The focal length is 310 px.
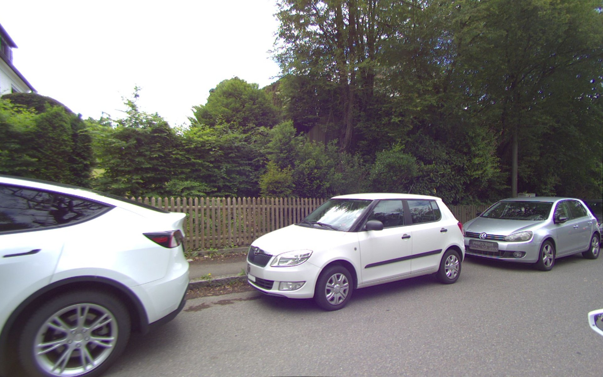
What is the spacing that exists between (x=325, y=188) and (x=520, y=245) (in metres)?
4.44

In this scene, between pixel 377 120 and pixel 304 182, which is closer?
pixel 304 182

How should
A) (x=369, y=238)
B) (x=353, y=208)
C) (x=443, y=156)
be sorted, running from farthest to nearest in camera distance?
(x=443, y=156) → (x=353, y=208) → (x=369, y=238)

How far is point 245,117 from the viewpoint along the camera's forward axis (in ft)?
30.9

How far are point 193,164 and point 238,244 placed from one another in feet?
7.85

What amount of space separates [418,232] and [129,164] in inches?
241

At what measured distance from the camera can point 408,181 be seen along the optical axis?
9.97 meters

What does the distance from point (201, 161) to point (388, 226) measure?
16.7 ft

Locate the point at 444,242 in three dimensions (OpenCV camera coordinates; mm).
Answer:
(2365, 833, 5185)

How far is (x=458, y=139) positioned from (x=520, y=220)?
4682 millimetres

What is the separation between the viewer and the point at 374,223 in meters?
4.23

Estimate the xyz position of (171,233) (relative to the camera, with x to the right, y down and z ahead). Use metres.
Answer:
(-1.28, 0.40, 3.01)

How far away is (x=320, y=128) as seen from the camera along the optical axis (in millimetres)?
10438

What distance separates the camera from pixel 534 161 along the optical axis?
13.9m

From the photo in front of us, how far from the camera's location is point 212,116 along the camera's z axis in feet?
29.8

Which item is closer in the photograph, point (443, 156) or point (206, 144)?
point (206, 144)

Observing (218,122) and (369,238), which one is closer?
(369,238)

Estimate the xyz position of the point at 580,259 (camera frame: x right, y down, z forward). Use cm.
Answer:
(638, 153, 712)

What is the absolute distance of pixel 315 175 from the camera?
25.3ft

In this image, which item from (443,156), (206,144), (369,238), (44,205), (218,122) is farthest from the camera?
(443,156)

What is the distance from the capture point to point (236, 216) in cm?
747

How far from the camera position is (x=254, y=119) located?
956 cm

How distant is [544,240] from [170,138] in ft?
27.9
